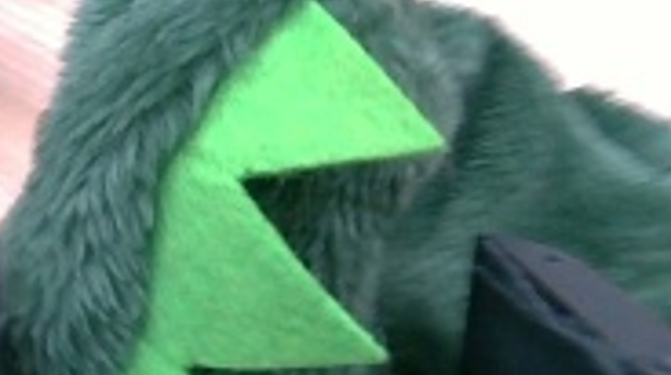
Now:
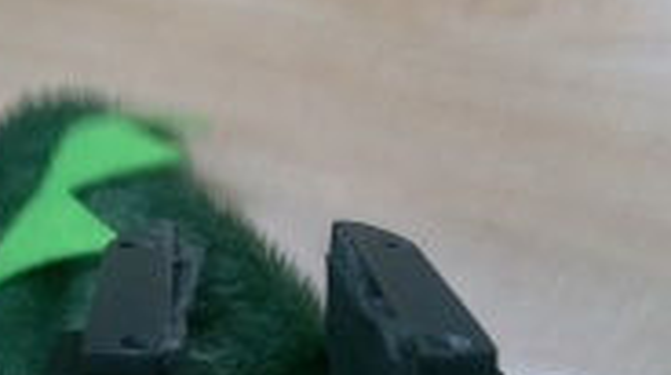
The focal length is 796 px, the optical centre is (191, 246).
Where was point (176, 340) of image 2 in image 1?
moved
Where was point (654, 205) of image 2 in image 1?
out of view
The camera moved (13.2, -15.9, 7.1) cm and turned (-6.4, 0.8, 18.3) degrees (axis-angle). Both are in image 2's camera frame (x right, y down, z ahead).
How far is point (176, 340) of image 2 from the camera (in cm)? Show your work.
Same point in image 1: it moved, so can't triangulate
Estimated depth ≈ 7.2 cm
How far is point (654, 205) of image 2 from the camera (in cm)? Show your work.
Same point in image 1: out of view, so can't triangulate
Estimated depth ≈ 12.4 cm
